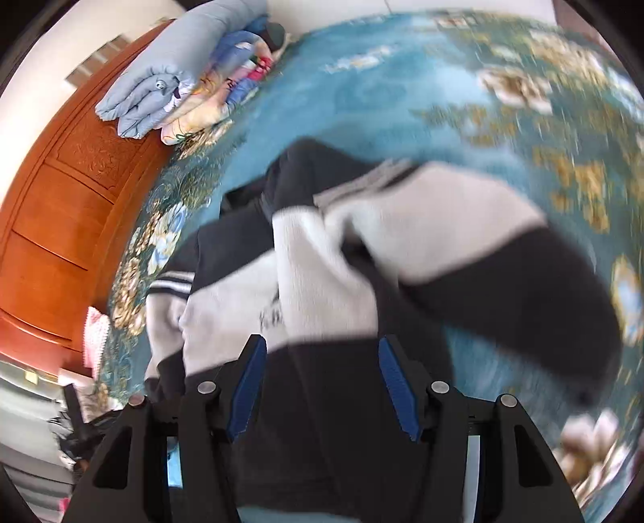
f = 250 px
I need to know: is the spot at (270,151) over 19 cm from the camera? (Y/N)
Y

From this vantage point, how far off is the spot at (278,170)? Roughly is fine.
~30 cm

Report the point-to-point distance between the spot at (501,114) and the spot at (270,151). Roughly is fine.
~41 cm

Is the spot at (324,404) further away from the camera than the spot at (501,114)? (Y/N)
N

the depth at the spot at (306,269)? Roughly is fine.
~21 cm

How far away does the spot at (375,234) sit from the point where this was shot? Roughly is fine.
~20 cm

